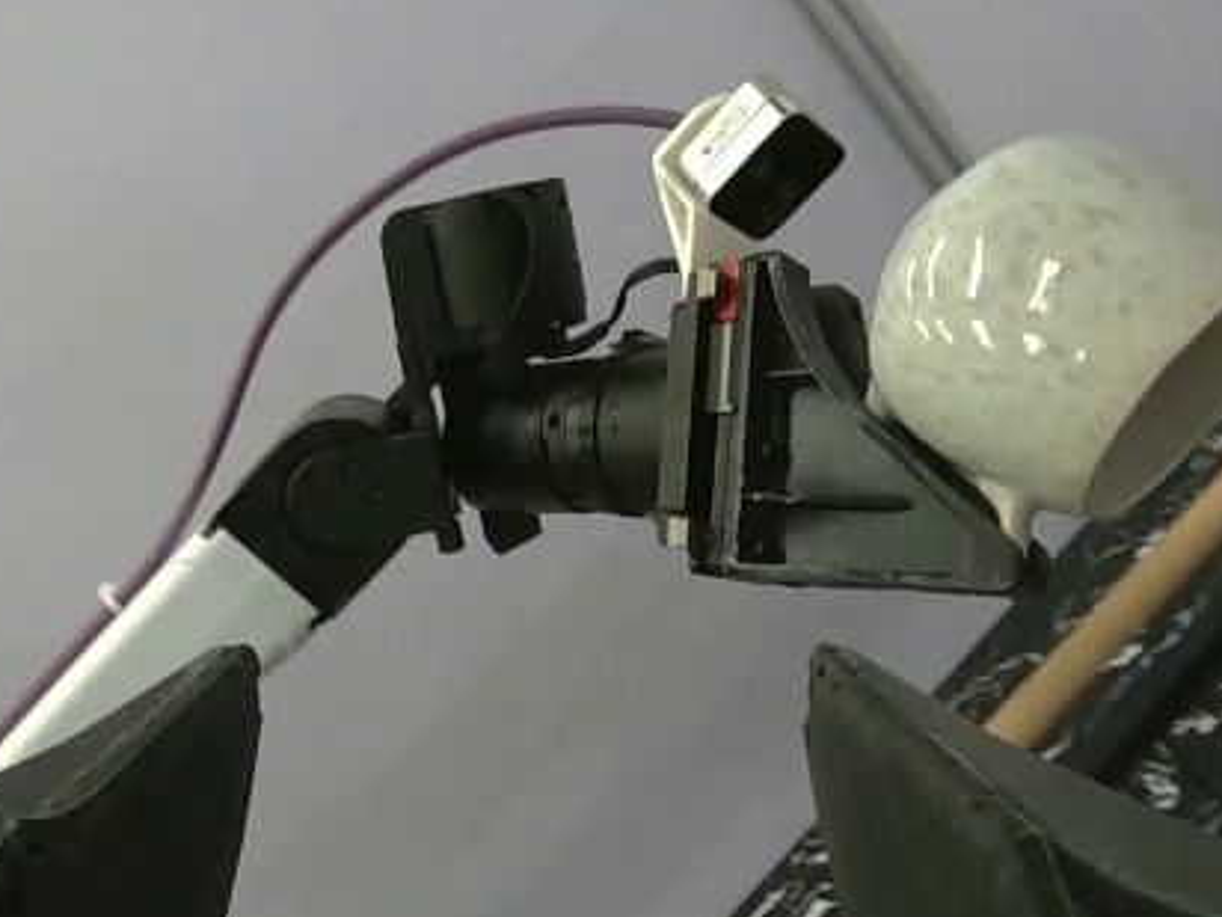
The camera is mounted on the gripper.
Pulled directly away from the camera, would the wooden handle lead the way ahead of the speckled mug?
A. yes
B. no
A
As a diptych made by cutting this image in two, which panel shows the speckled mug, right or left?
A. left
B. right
B
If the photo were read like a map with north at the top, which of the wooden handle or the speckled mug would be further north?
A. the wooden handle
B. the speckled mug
B
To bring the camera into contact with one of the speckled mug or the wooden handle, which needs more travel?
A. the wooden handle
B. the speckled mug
A
